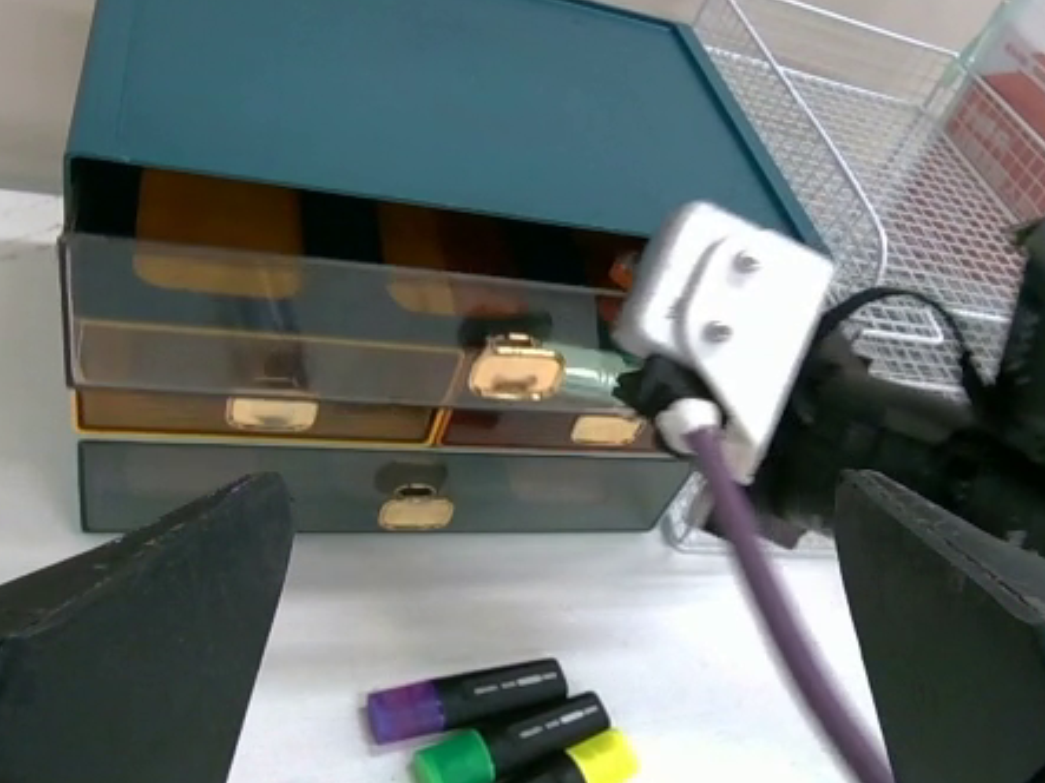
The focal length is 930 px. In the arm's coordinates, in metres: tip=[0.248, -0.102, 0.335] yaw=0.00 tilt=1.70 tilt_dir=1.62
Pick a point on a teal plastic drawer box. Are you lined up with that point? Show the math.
Teal plastic drawer box: at (373, 178)
Where the gripper would land if it went straight down: below the image
Error right in the image ≈ -0.051 m
Error up in the image ≈ 0.220 m
Image right, in the arm's axes = (cos(yaw), sin(yaw)) = (cos(0.00), sin(0.00)) = (1.000, 0.000)
Image up, in the arm's axes = (-sin(yaw), cos(yaw)) = (0.000, 1.000)
Move = error right * image right + error up * image up = -0.051 * (1.000, 0.000) + 0.220 * (0.000, 1.000) = (-0.051, 0.220) m
Goal = tip + move = (0.248, -0.102) + (-0.051, 0.220) = (0.197, 0.118) m
Distance to move = sqrt((-0.051)^2 + 0.220^2) = 0.226 m
Lined up (within 0.02 m)? 0.226 >= 0.02, so no
